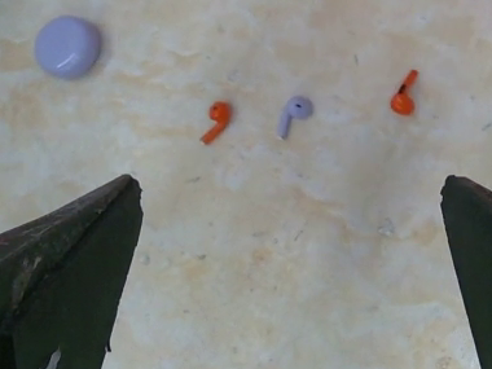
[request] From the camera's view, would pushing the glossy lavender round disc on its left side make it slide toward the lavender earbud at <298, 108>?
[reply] yes
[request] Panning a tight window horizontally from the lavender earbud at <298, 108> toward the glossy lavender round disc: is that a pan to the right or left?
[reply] left
